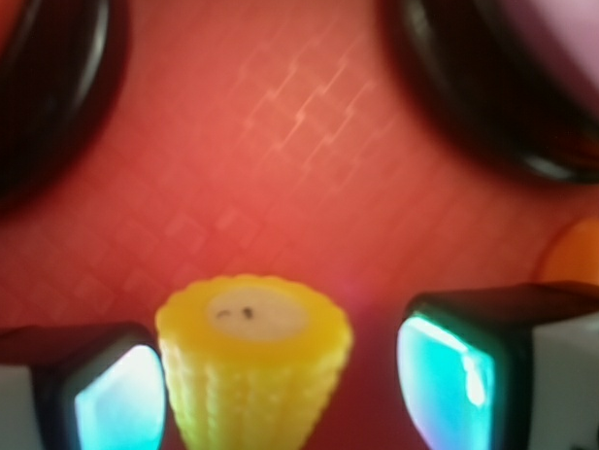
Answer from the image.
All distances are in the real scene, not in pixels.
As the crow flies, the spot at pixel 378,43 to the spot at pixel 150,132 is 5.6cm.
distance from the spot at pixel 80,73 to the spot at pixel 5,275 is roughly 5.0cm
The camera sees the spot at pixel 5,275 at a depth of 6.7cm.
